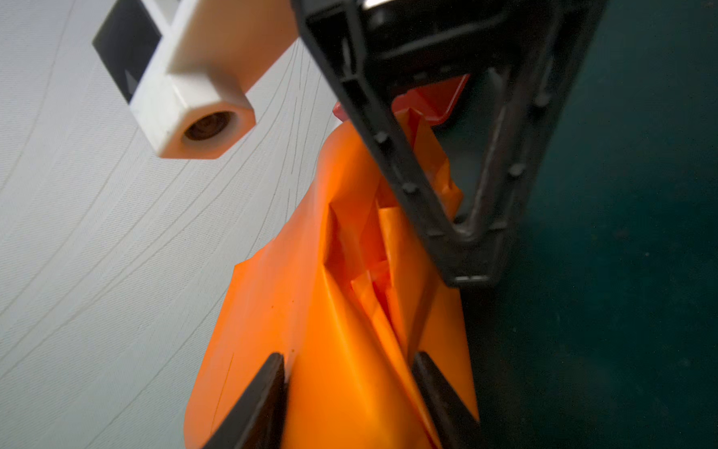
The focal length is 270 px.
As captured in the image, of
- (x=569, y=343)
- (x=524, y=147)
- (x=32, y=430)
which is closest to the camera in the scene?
(x=524, y=147)

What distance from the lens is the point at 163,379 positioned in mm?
407

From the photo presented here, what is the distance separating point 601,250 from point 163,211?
531 mm

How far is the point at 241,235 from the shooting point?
1.590 ft

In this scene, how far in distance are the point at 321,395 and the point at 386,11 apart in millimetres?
84

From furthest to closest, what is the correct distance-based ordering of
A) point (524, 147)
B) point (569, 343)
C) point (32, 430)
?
1. point (32, 430)
2. point (569, 343)
3. point (524, 147)

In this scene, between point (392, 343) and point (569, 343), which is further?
point (569, 343)

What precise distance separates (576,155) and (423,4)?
0.364ft

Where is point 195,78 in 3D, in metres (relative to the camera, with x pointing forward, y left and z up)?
(0.084, 0.052, 0.044)

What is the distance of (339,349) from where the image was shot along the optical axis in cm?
6.7

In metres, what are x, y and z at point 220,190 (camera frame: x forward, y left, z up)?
(0.479, 0.252, 0.058)

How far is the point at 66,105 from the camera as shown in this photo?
1.274 feet

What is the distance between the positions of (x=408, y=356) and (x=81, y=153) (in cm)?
55.6

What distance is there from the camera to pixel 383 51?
64 mm

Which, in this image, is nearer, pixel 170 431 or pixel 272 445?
pixel 272 445

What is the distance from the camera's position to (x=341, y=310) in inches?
2.79

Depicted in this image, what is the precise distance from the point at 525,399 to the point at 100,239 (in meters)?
0.541

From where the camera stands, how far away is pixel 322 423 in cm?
6.5

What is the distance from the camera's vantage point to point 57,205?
0.375 m

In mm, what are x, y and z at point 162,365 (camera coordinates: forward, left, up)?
(405, 301, -202)

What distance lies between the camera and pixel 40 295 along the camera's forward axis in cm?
35.9

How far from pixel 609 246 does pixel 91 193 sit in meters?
0.581
